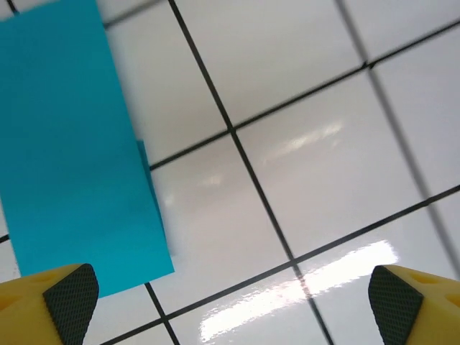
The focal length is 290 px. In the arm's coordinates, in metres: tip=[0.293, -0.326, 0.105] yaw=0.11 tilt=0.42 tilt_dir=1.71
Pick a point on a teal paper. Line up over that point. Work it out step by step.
Teal paper: at (72, 144)
Spot straight below the gripper: (233, 217)
Error right in the image ≈ -0.108 m
Error up in the image ≈ 0.050 m
Image right, in the arm's axes = (cos(yaw), sin(yaw)) = (cos(0.11), sin(0.11)) = (0.994, 0.110)
Image up, in the arm's axes = (-sin(yaw), cos(yaw)) = (-0.110, 0.994)
Move = error right × image right + error up × image up = -0.108 × (0.994, 0.110) + 0.050 × (-0.110, 0.994) = (-0.113, 0.038) m
Target = tip + move = (0.293, -0.326) + (-0.113, 0.038) = (0.180, -0.288) m
Length of the move = √((-0.113)² + 0.038²) = 0.119 m
Lined up before the move (within 0.02 m)? 0.119 ≥ 0.02, so no
